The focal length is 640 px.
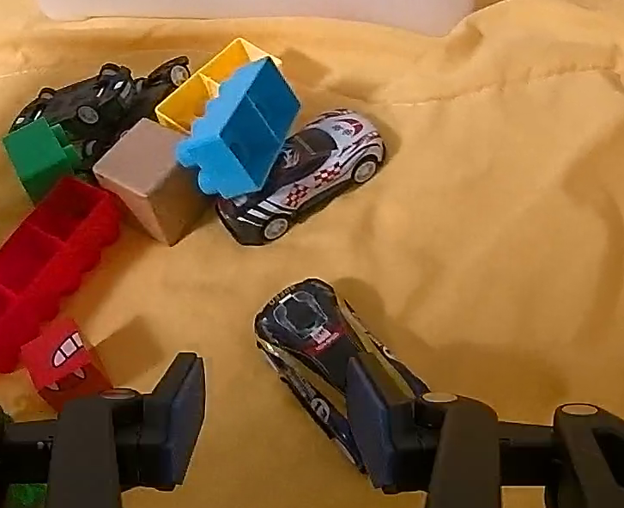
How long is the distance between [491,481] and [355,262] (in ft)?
0.448

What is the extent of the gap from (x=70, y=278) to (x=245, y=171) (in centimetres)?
7.3

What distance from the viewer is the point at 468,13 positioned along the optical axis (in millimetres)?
261

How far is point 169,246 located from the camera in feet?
0.732

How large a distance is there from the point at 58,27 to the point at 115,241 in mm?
153

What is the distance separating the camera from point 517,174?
0.215 m

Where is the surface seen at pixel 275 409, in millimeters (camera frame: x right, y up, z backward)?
(-10, -46, -183)

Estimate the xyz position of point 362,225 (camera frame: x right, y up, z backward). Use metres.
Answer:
(0.017, 0.009, -0.215)

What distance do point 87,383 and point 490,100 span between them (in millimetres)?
177

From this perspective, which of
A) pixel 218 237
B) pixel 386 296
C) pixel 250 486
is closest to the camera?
pixel 250 486

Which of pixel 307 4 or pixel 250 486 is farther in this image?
pixel 307 4

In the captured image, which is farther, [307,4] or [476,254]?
[307,4]

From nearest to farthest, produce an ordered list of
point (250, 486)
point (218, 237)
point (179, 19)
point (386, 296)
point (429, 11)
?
point (250, 486) → point (386, 296) → point (218, 237) → point (429, 11) → point (179, 19)

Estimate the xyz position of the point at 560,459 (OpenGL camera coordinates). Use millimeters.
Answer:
(35, -29, -82)

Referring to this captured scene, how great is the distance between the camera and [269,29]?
275mm

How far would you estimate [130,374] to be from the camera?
0.197m

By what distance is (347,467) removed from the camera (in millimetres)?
171

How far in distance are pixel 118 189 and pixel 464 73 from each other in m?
0.141

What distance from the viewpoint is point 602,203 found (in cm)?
20.2

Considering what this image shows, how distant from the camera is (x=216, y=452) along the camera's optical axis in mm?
178

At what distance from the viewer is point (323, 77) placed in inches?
10.11

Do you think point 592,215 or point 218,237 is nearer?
point 592,215

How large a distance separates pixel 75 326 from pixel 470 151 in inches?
5.83
